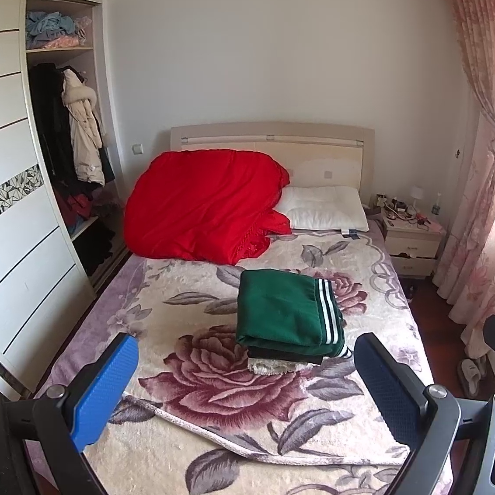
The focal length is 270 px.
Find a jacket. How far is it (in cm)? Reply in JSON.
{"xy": [78, 96], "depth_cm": 126.1}
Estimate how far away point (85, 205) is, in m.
1.631
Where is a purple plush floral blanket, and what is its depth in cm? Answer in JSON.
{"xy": [204, 441], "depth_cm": 55.6}
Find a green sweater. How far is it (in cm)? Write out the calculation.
Location: (287, 311)
Opposite edges: (238, 303), (342, 321)
Size in pixels = √((342 − 238)² + (321 − 303)²) = 106 px
True size ≈ 29.9 cm
Depth = focal length × true size / size in pixels = 270 × 29.9 / 106 = 76.2 cm
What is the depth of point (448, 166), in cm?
144.2
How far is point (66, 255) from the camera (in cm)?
136.7
